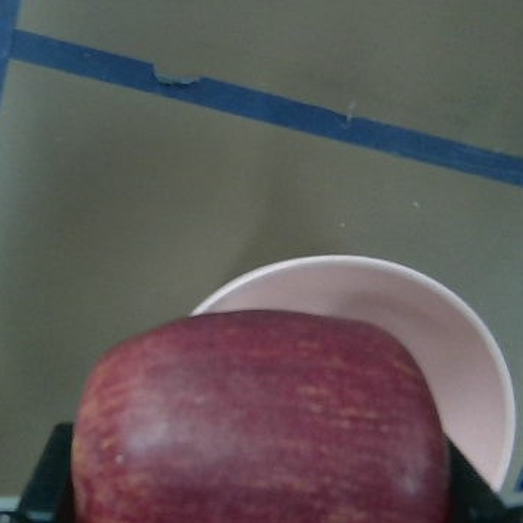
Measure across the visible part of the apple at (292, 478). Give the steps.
Physical size ≈ 6.5 cm
Edges: (74, 478), (448, 478)
Apparent size = 448 - 74 = 374 px
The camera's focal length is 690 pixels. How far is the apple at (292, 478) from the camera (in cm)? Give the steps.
Distance = focal length · physical size / apparent size = 690 · 6.5 / 374 = 12.0 cm
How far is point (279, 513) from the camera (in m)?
0.109
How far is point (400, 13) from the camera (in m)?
0.240
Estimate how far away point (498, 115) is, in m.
0.250
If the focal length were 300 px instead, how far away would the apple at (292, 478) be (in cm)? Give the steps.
Distance = focal length · physical size / apparent size = 300 · 6.5 / 374 = 5.2 cm
